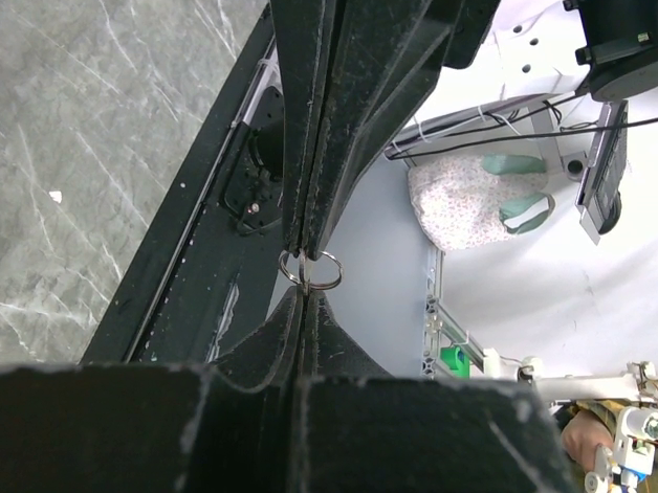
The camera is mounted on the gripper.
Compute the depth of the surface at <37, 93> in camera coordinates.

In this image, the depth of the surface at <37, 93> is roughly 30.6 cm.

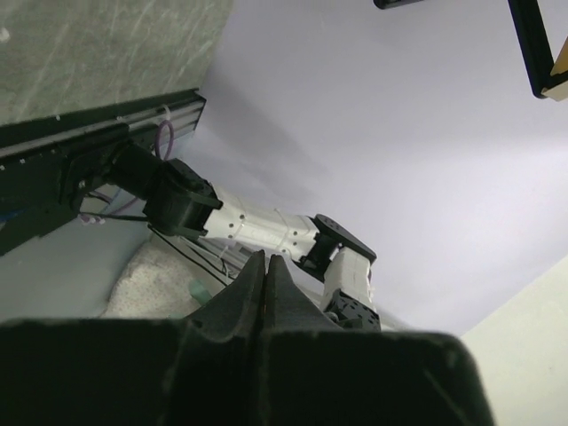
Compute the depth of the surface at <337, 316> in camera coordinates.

In this image, the depth of the surface at <337, 316> is roughly 35.1 cm.

